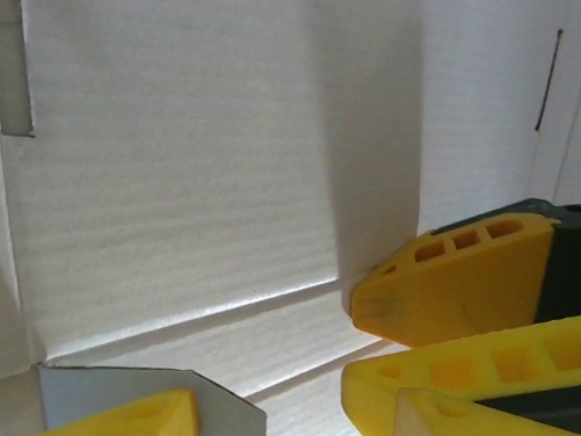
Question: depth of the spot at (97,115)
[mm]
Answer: 86 mm

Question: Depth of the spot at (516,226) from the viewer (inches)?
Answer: 5.5 in

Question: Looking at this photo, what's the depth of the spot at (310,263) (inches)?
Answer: 5.2 in

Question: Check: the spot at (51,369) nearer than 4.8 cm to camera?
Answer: nope

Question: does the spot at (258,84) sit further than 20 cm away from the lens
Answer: nope

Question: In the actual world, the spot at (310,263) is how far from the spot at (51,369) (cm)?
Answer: 7.1 cm

